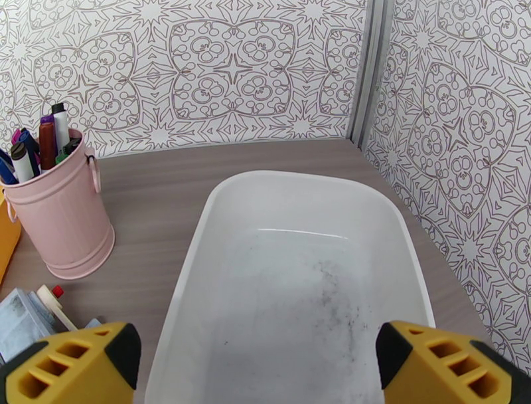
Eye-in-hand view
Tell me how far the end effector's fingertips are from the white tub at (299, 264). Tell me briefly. 0.162 metres in a straight line.
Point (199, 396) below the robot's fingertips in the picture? Yes.
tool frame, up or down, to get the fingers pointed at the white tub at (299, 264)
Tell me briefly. Move the gripper down.
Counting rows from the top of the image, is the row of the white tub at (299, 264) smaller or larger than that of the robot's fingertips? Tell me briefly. The row number is smaller for the white tub at (299, 264).
